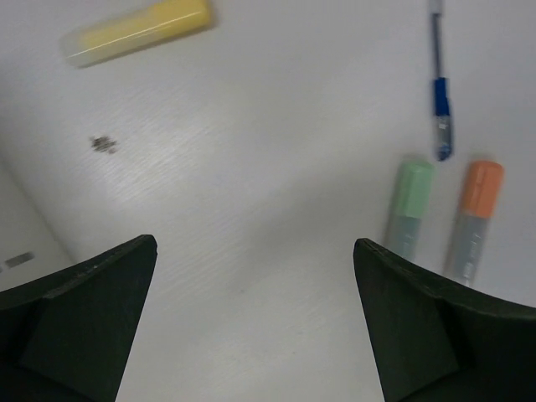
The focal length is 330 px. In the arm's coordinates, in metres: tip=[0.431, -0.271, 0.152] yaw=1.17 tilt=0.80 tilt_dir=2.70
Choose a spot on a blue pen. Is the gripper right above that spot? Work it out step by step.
Blue pen: pixel (444, 121)
Going straight down, the gripper lands at: (252, 213)
Gap right in the picture ≈ 0.154 m
Gap up in the picture ≈ 0.075 m
Picture right, in the arm's axes = (cos(yaw), sin(yaw)) = (cos(1.17), sin(1.17)) = (0.390, 0.921)
Picture up, in the arm's axes = (-sin(yaw), cos(yaw)) = (-0.921, 0.390)
Move = gap right × picture right + gap up × picture up = 0.154 × (0.390, 0.921) + 0.075 × (-0.921, 0.390) = (-0.009, 0.171) m
Goal = tip + move = (0.431, -0.271) + (-0.009, 0.171) = (0.422, -0.100) m
Distance to move = √((-0.009)² + 0.171²) = 0.171 m
Lined up (within 0.02 m)? 0.171 ≥ 0.02, so no
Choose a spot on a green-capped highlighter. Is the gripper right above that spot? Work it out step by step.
Green-capped highlighter: pixel (410, 201)
Going straight down, the gripper lands at: (252, 213)
Gap right in the picture ≈ 0.128 m
Gap up in the picture ≈ 0.011 m
Picture right, in the arm's axes = (cos(yaw), sin(yaw)) = (cos(1.17), sin(1.17)) = (0.390, 0.921)
Picture up, in the arm's axes = (-sin(yaw), cos(yaw)) = (-0.921, 0.390)
Move = gap right × picture right + gap up × picture up = 0.128 × (0.390, 0.921) + 0.011 × (-0.921, 0.390) = (0.040, 0.122) m
Goal = tip + move = (0.431, -0.271) + (0.040, 0.122) = (0.471, -0.149) m
Distance to move = √(0.040² + 0.122²) = 0.128 m
Lined up (within 0.02 m)? 0.128 ≥ 0.02, so no
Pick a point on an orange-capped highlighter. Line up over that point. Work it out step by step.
Orange-capped highlighter: pixel (484, 176)
Going straight down, the gripper lands at: (252, 213)
Gap right in the picture ≈ 0.185 m
Gap up in the picture ≈ 0.032 m
Picture right, in the arm's axes = (cos(yaw), sin(yaw)) = (cos(1.17), sin(1.17)) = (0.390, 0.921)
Picture up, in the arm's axes = (-sin(yaw), cos(yaw)) = (-0.921, 0.390)
Move = gap right × picture right + gap up × picture up = 0.185 × (0.390, 0.921) + 0.032 × (-0.921, 0.390) = (0.043, 0.183) m
Goal = tip + move = (0.431, -0.271) + (0.043, 0.183) = (0.474, -0.088) m
Distance to move = √(0.043² + 0.183²) = 0.188 m
Already lined up (within 0.02 m)? 0.188 ≥ 0.02, so no
